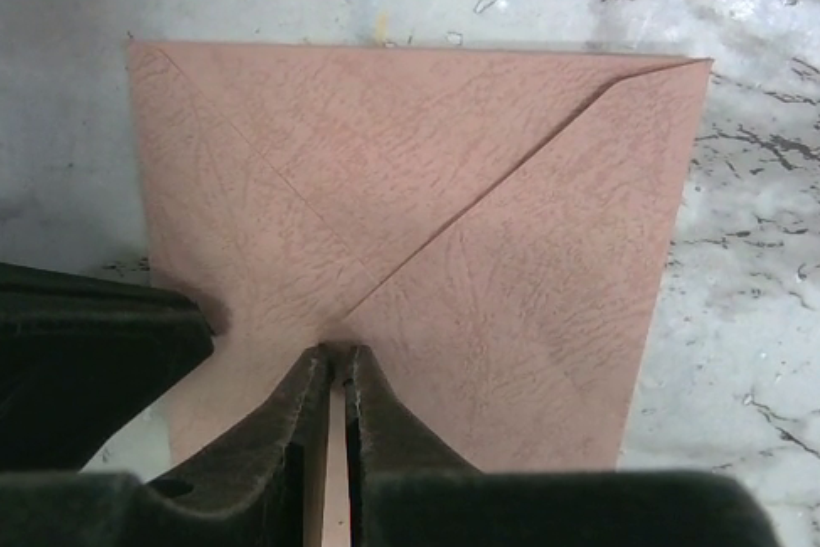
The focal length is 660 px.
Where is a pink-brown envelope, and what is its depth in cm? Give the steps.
Position in the image: (453, 211)
Edges: (150, 251), (662, 264)
Size in the image = √((662 - 150)² + (264 - 251)²) = 512 px
True size ≈ 11.0 cm
Distance = focal length · true size / size in the image = 660 · 11.0 / 512 = 14.2 cm
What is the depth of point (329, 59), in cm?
12.6
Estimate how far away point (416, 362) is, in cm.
15.1
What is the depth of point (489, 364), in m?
0.150
